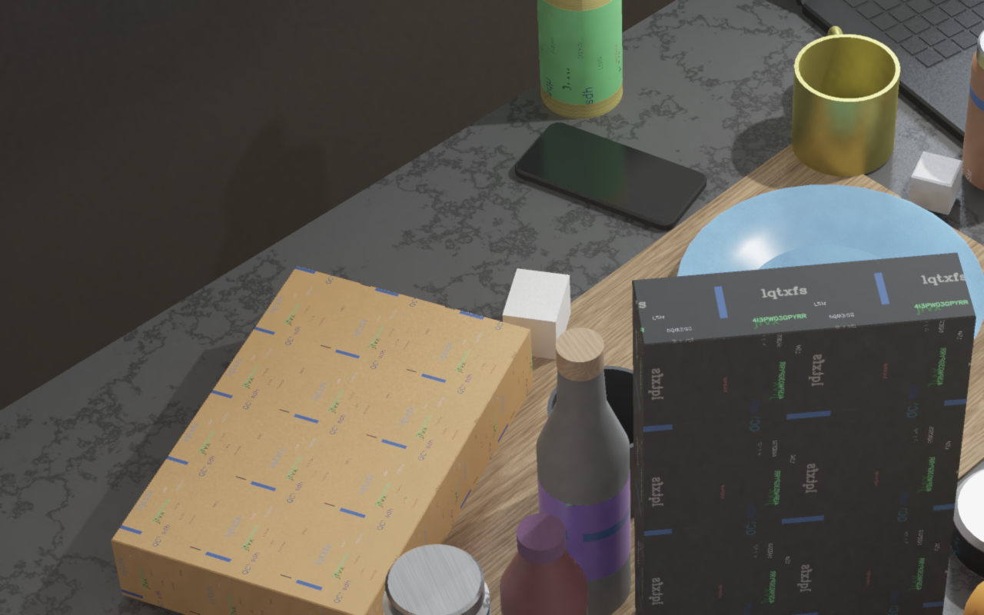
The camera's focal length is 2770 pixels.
(1) Report the depth value at the box at [324, 453].
A) 1.14 m
B) 1.89 m
Solution: B) 1.89 m
(2) Say the depth of the block at [540, 308].
A) 1.21 m
B) 2.01 m
C) 0.72 m
D) 0.43 m
Solution: B) 2.01 m
(3) Depth of the mug at [845, 104] from the viewer?
A) 2.11 m
B) 4.02 m
Solution: A) 2.11 m
(4) Give me the range from the camera to point [307, 597].
A) 3.72 m
B) 0.87 m
C) 1.80 m
D) 7.68 m
Solution: C) 1.80 m
(5) Camera-to-point [262, 247] range?
A) 11.85 m
B) 4.05 m
C) 2.37 m
D) 6.93 m
Solution: C) 2.37 m
(6) Which sits further from the lens, point [630, 583] or point [560, 20]?
A) point [560, 20]
B) point [630, 583]
Solution: A) point [560, 20]
